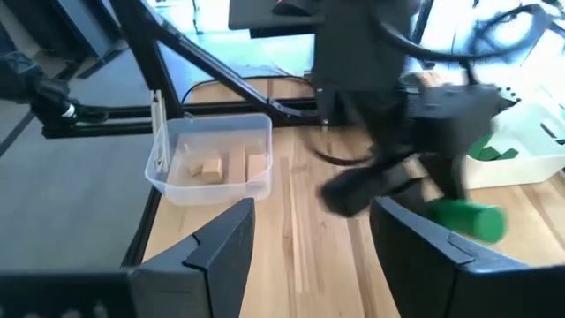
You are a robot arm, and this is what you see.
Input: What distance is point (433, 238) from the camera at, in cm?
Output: 7.1
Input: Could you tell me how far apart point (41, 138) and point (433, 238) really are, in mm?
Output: 2444
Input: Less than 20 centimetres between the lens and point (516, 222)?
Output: No
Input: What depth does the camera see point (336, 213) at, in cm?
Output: 24.3
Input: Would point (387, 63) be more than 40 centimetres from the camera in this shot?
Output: No
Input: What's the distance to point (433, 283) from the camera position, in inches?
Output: 2.6
